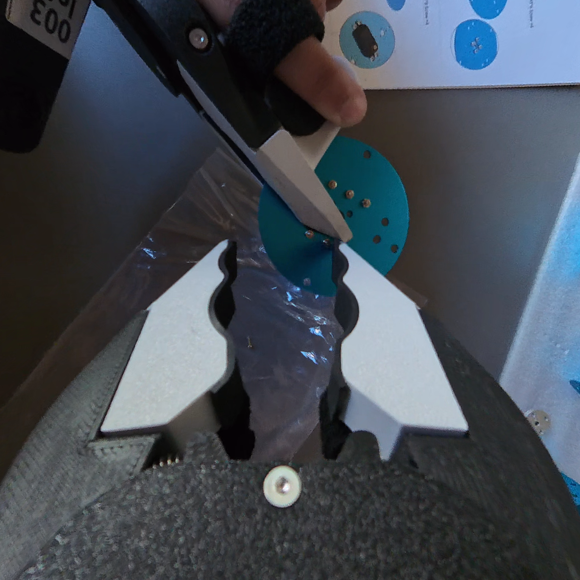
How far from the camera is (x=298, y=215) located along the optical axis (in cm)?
14.6

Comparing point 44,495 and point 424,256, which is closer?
point 44,495

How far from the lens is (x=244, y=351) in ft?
0.71

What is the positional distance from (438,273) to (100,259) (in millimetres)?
239

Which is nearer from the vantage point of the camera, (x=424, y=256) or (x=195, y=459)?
(x=195, y=459)

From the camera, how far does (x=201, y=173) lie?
0.677 ft

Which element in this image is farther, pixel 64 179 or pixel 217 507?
pixel 64 179

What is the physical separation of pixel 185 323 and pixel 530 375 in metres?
0.26

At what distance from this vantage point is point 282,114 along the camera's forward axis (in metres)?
0.12

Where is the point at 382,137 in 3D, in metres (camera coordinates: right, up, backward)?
(0.066, 0.111, -0.216)

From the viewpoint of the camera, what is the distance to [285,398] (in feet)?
0.73

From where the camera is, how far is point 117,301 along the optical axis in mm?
207

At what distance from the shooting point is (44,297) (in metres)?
0.20

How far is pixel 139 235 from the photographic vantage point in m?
0.21

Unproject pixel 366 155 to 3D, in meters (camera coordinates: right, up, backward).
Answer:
(0.039, 0.069, -0.152)

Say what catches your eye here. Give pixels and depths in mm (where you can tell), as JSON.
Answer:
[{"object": "grey desk", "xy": [475, 156], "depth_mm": 222}, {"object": "crumpled clear plastic bag", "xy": [278, 345]}, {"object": "white instruction sheet", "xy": [475, 11], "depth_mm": 213}]

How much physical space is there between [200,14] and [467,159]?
0.20 metres

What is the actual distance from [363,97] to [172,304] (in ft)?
0.37
